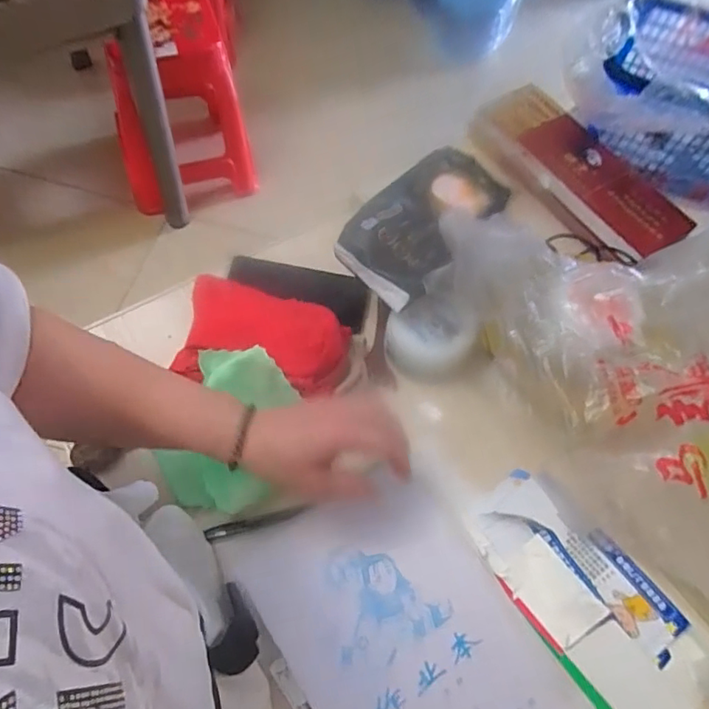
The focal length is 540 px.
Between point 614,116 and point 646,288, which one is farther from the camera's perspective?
point 614,116

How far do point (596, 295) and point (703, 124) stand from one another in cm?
30.6

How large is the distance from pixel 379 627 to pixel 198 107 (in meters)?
2.273

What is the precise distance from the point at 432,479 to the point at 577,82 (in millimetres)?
466

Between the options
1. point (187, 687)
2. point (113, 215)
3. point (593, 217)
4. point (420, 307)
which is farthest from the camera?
point (113, 215)

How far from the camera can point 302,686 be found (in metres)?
0.426

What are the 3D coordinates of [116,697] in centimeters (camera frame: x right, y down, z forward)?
(-9.7, 14.0, 20.7)

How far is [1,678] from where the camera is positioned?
0.170 m

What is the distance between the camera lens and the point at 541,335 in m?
0.443

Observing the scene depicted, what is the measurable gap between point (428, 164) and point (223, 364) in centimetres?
30.7

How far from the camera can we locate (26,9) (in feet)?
3.285

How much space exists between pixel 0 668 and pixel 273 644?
1.013 ft

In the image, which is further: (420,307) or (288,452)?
(420,307)

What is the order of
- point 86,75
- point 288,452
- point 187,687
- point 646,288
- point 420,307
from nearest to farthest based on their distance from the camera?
point 187,687, point 288,452, point 646,288, point 420,307, point 86,75

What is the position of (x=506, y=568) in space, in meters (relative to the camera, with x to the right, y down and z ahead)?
(0.140, 0.200, 0.499)

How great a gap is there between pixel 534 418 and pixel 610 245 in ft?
0.897

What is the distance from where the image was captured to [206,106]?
7.270 feet

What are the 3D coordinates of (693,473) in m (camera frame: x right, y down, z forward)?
(0.251, 0.090, 0.413)

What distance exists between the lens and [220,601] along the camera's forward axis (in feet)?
1.429

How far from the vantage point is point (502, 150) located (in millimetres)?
680

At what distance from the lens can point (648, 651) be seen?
1.587 ft

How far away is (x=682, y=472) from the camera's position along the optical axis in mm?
410

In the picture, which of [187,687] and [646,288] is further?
[646,288]
